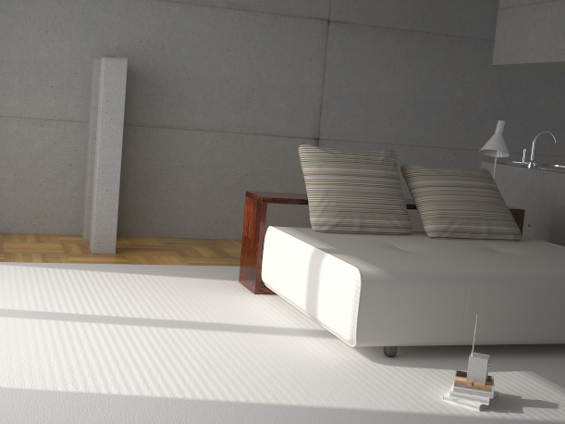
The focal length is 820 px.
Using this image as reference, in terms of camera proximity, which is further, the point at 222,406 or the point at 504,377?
the point at 504,377

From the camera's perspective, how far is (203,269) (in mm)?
6718

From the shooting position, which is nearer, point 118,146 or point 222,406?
point 222,406

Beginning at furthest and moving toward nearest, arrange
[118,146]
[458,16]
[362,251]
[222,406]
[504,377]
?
[458,16] > [118,146] > [362,251] > [504,377] > [222,406]

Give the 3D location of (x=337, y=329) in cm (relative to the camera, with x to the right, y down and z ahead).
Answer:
(31, 67, 469)

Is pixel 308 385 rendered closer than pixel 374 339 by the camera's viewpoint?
Yes

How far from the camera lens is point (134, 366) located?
4.13 meters

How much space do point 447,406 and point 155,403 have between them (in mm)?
1395

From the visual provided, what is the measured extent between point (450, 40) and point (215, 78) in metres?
2.68

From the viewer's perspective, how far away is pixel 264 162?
331 inches

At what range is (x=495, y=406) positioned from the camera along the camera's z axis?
13.2 feet

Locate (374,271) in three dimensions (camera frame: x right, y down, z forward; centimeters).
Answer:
(50, 33, 453)

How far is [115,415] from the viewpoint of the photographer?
347 cm

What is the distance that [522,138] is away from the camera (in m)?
9.42

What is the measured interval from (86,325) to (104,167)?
7.86 ft

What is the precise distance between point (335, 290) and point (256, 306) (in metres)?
1.04

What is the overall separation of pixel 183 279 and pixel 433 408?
282 cm

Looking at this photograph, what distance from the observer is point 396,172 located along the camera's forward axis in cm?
615

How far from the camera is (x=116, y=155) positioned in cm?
693

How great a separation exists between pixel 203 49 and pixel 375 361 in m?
4.40

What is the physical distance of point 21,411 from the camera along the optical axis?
11.2ft

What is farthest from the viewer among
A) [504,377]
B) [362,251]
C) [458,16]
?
[458,16]

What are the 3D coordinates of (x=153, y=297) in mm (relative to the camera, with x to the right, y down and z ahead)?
(-887, 589, 5615)
